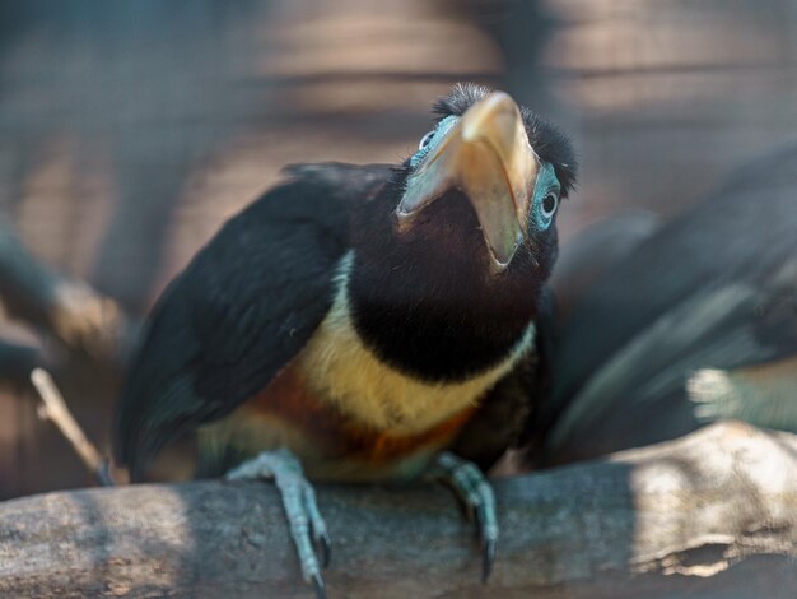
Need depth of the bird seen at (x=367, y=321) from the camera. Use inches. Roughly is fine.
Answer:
21 inches
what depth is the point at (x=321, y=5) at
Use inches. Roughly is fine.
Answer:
29 inches
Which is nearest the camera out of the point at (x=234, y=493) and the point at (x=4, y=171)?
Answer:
the point at (x=234, y=493)
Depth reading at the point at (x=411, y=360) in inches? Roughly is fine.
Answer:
21 inches
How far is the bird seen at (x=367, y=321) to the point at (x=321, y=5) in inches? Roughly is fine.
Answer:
10 inches
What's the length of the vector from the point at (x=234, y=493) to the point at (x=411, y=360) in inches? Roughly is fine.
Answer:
3 inches
